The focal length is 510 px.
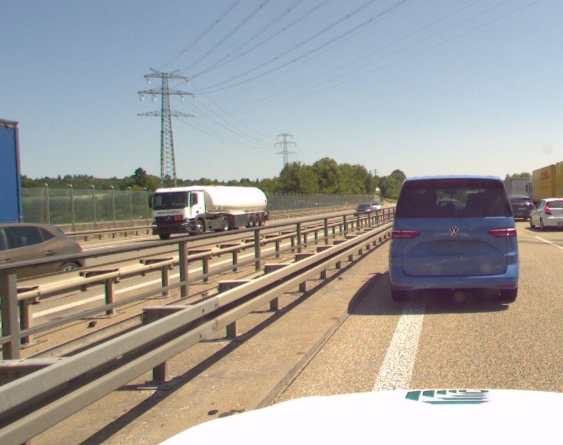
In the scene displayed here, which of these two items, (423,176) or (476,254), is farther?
(423,176)

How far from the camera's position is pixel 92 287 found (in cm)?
804

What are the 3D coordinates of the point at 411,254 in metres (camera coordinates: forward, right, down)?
(6.89, 1.79, 0.45)

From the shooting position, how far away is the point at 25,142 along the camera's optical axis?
1572 centimetres

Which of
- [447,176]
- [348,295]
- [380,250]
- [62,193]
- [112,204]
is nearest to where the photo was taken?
[447,176]

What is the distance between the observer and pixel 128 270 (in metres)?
8.00

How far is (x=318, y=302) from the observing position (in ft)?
24.5

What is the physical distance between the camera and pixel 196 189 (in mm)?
35011

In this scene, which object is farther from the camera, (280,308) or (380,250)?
(380,250)

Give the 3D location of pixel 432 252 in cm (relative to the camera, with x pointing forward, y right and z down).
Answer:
(681, 207, 42)

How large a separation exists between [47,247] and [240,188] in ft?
105

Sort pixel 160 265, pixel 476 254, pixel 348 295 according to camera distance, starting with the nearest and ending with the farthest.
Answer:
1. pixel 476 254
2. pixel 348 295
3. pixel 160 265

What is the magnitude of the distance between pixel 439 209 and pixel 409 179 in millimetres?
595

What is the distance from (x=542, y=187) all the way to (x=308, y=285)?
35.6 meters

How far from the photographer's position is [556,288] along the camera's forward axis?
755 centimetres

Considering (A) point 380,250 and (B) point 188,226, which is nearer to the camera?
(A) point 380,250

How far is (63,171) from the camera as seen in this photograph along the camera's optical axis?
17.0 metres

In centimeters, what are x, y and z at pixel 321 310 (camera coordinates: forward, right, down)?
(703, 59, 116)

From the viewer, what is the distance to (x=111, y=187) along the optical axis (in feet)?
137

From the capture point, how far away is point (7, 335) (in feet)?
24.1

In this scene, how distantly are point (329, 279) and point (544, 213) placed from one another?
15.2m

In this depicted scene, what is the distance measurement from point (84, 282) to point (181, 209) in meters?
27.8

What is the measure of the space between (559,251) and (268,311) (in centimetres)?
958
